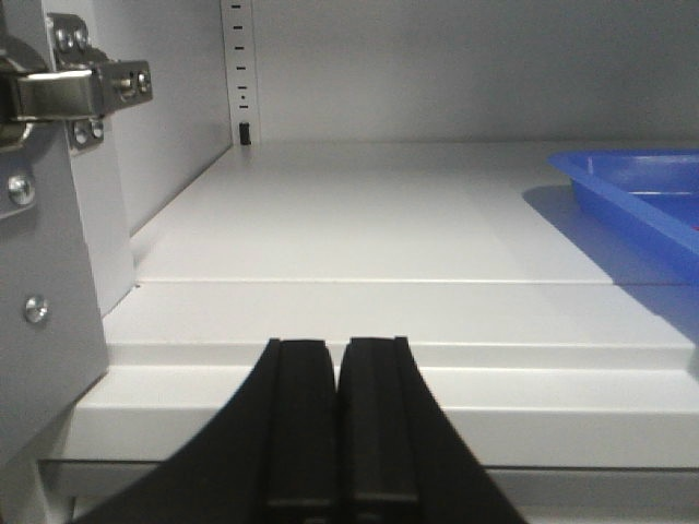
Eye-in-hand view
Question: How far does the camera sit from the point at [97, 151]?
Options: 14.6 in | 46.4 in | 26.0 in | 8.2 in
Answer: 8.2 in

Question: what is distance of the point at [158, 235] to the camera
Options: 3.3 in | 1.7 in | 12.2 in | 6.4 in
Answer: 12.2 in

Question: Tell me whether the point at [542, 199] is closer to the camera than the point at [531, 253].
Options: Yes | No
Answer: No

Question: From the camera, how far is the point at [83, 88]?
Options: 5.9 in | 2.3 in | 9.4 in | 3.7 in
Answer: 5.9 in

Question: What is the distance between the camera and the point at [551, 229]?
Options: 12.2 in | 19.4 in | 30.7 in | 48.6 in
Answer: 12.2 in

Question: What is the distance between the camera and the point at [409, 278]?
Options: 6.7 in | 9.9 in
Answer: 9.9 in

